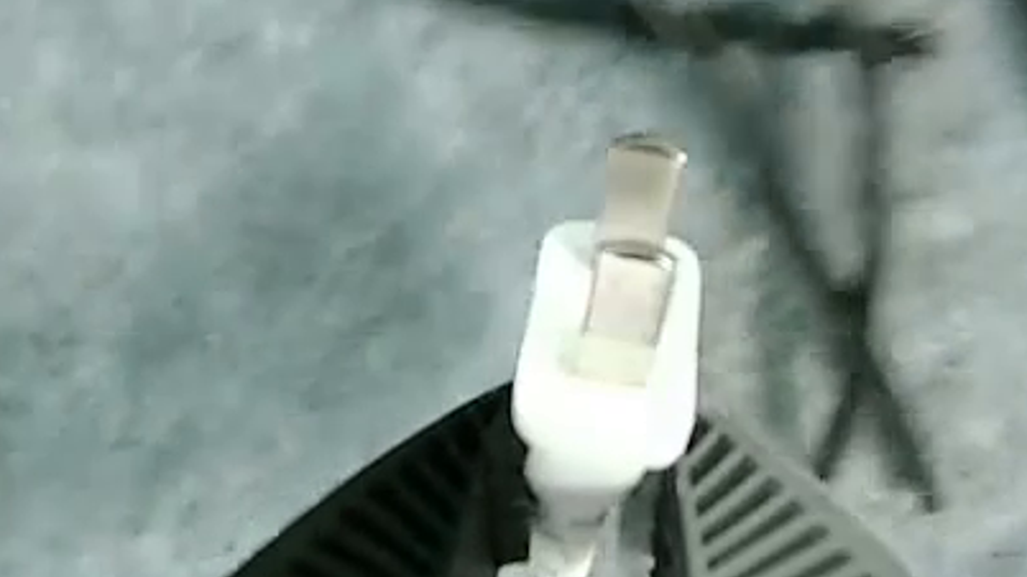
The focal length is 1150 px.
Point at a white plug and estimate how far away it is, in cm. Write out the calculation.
Position in the image: (614, 325)
Edges: (520, 359), (696, 365)
Apparent size = √((696 - 520)² + (365 - 359)²) = 176 px
Real size ≈ 1.6 cm
Distance from the camera = focal length × real size / apparent size = 1150 × 1.6 / 176 = 10.5 cm
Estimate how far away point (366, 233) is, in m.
0.14
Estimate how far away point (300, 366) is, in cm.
14.7
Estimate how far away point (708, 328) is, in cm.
14.8
